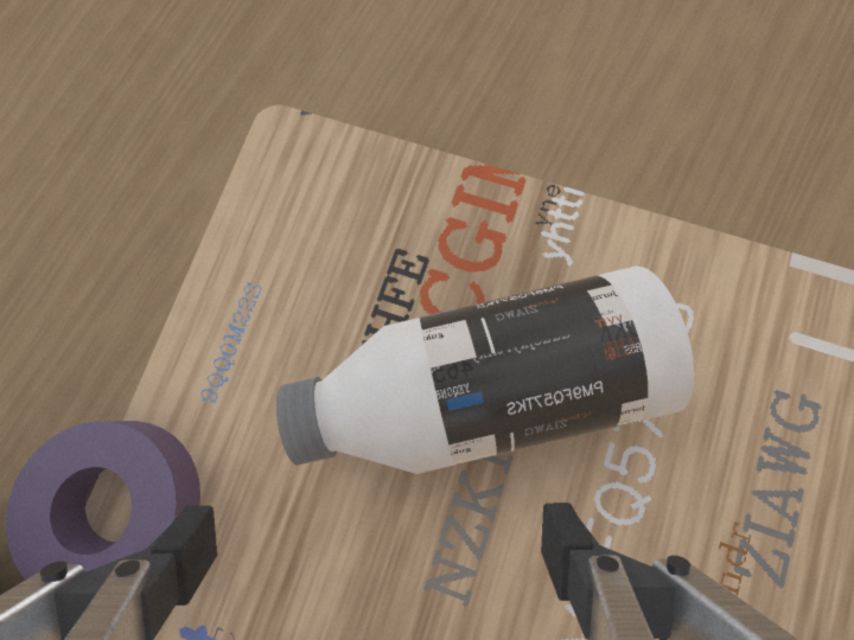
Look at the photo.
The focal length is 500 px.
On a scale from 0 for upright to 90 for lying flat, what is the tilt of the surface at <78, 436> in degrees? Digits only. 90
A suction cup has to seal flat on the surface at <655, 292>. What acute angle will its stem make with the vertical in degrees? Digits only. 29
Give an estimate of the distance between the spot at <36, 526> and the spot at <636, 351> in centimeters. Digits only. 22.8
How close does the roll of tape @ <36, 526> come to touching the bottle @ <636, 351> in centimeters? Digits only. 5.1
